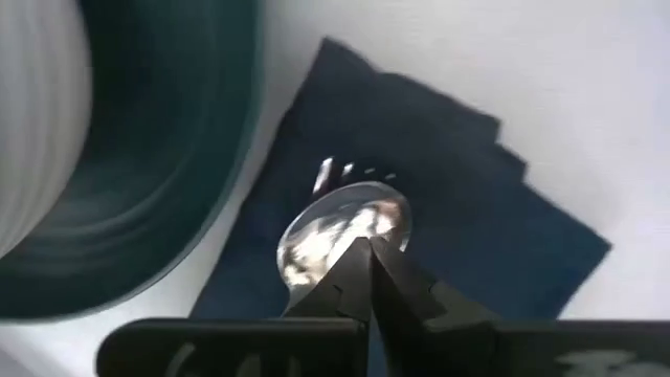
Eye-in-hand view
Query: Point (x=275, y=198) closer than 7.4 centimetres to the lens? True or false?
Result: False
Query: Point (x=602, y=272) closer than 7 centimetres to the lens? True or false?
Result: False
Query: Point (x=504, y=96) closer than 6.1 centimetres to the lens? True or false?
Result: False
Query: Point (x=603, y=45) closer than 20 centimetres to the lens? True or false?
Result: True
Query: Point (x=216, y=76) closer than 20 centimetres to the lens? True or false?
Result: True
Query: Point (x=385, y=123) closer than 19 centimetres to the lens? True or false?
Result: True
